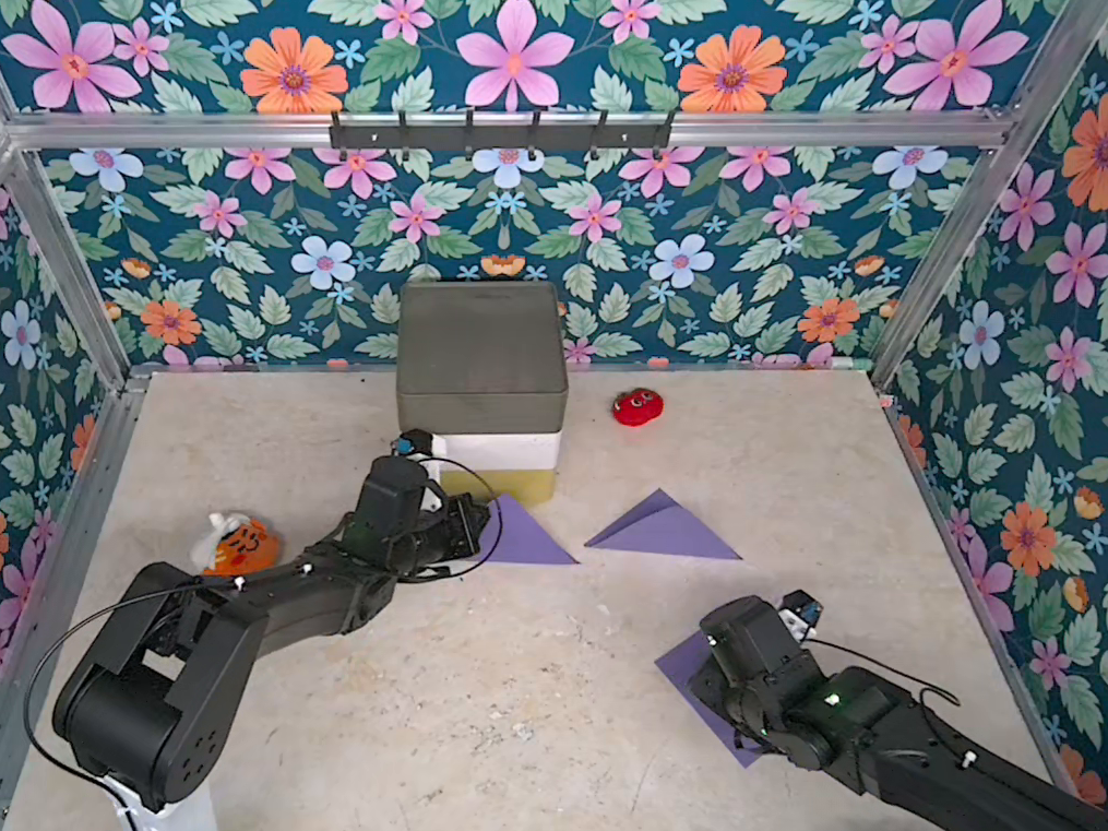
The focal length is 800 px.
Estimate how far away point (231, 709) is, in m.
0.516
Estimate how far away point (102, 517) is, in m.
1.062
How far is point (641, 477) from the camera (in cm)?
110.7
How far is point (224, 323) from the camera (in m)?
1.201
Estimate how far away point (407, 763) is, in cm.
86.2
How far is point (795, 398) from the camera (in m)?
1.204
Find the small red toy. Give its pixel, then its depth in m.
(641, 406), 1.141 m
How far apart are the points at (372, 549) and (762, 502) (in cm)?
58.3
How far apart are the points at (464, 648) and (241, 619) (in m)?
0.478
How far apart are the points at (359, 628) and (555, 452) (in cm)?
37.3
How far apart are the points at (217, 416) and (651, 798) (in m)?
0.773
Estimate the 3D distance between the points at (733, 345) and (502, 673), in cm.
64.2
